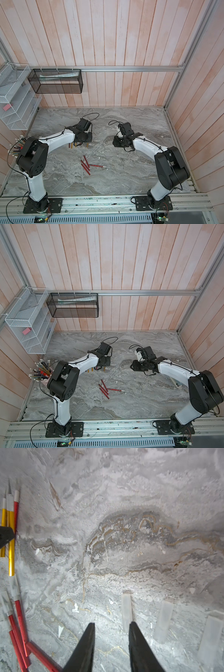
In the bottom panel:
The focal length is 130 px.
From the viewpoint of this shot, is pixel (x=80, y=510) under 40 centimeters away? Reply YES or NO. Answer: YES.
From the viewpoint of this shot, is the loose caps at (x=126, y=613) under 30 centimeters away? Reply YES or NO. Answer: YES.
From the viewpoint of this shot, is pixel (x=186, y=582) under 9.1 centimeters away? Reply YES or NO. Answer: NO.
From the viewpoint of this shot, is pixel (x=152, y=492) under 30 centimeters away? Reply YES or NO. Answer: YES.
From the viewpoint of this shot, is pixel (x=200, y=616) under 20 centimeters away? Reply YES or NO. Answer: YES.
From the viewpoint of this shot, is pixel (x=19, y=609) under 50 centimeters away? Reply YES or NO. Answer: YES.
